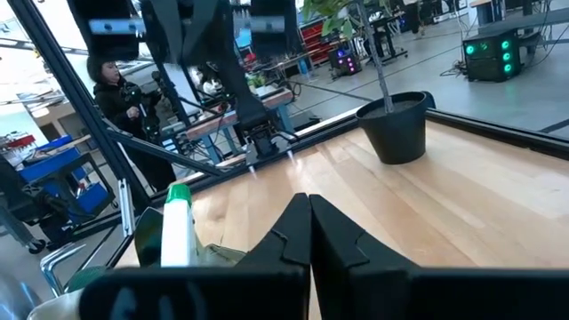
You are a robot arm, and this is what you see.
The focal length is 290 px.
What's the z-distance of point [448, 257] from the camera?
a) 2.9 inches b) 5.8 inches c) 11.6 inches d) 23.4 inches
c
I need to know which is nearer the camera, point [486, 132] or point [91, 175].
a) point [91, 175] b) point [486, 132]
b
Depth check: which is nearer the camera, point [159, 231] or point [49, 168]?
a) point [159, 231] b) point [49, 168]
a
Let me know the depth of point [29, 202].
a) 41.2 inches b) 58.3 inches c) 29.1 inches
c
Compute the norm of the vector from point [49, 168] to point [29, 202].
a) 422.2 inches b) 234.6 inches c) 130.4 inches
c
